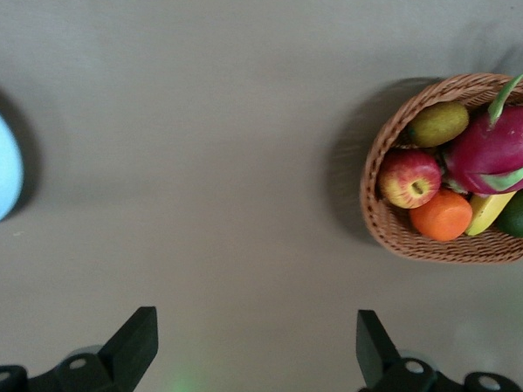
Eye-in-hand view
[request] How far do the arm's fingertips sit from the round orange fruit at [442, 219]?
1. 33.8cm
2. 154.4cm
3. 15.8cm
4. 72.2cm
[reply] 1.
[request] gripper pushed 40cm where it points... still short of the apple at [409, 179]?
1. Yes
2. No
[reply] 2.
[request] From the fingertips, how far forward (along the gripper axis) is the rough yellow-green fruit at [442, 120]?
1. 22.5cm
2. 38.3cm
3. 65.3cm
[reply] 1.
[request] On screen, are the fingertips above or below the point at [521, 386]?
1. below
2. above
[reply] 2.
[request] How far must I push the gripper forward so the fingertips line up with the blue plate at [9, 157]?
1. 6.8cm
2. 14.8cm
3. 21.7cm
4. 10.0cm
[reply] 3.
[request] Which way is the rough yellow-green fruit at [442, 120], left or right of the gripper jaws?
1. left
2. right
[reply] 2.
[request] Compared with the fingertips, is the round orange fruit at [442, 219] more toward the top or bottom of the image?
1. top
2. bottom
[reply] 1.
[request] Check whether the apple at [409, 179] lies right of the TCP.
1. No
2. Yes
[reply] 2.
